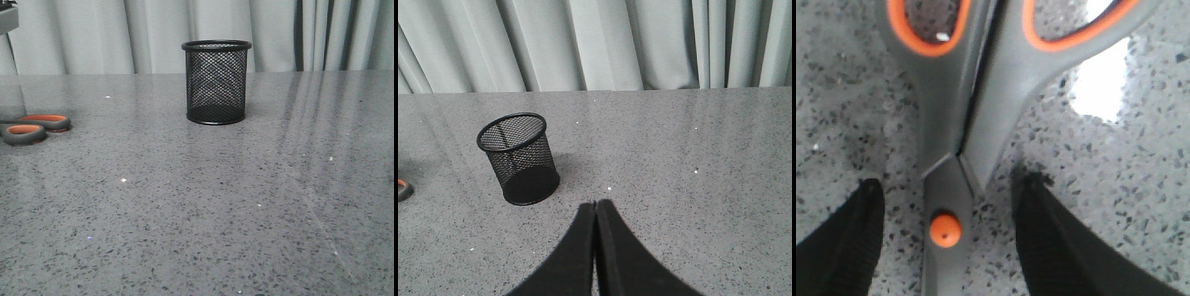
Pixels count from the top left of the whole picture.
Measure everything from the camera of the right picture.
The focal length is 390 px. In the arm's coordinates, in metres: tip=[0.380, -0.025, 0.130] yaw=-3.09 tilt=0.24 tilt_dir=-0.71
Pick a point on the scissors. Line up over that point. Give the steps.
Scissors: at (968, 82)
Spot straight below the gripper: (954, 197)
Offset right in the picture ≈ 0.003 m
Offset up in the picture ≈ 0.037 m
Picture right, in the arm's axes = (cos(yaw), sin(yaw)) = (cos(-3.09), sin(-3.09)) = (-0.999, -0.052)
Picture up, in the arm's axes = (-sin(yaw), cos(yaw)) = (0.052, -0.999)
Move = offset right × picture right + offset up × picture up = 0.003 × (-0.999, -0.052) + 0.037 × (0.052, -0.999) = (-0.001, -0.037) m
Goal = tip + move = (0.380, -0.025) + (-0.001, -0.037) = (0.379, -0.062) m
Distance to move = √((-0.001)² + (-0.037)²) = 0.037 m
Lined up already (within 0.02 m)? 0.037 ≥ 0.02, so no
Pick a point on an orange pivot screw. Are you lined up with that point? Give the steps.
Orange pivot screw: at (945, 229)
Spot straight below the gripper: (954, 197)
Offset right in the picture ≈ -0.002 m
Offset up in the picture ≈ -0.010 m
Picture right, in the arm's axes = (cos(yaw), sin(yaw)) = (cos(-3.09), sin(-3.09)) = (-0.999, -0.052)
Picture up, in the arm's axes = (-sin(yaw), cos(yaw)) = (0.052, -0.999)
Move = offset right × picture right + offset up × picture up = -0.002 × (-0.999, -0.052) + (-0.010) × (0.052, -0.999) = (0.001, 0.010) m
Goal = tip + move = (0.380, -0.025) + (0.001, 0.010) = (0.381, -0.015) m
Distance to move = √(0.001² + 0.010²) = 0.010 m
Lined up (within 0.02 m)? 0.010 < 0.02, so yes
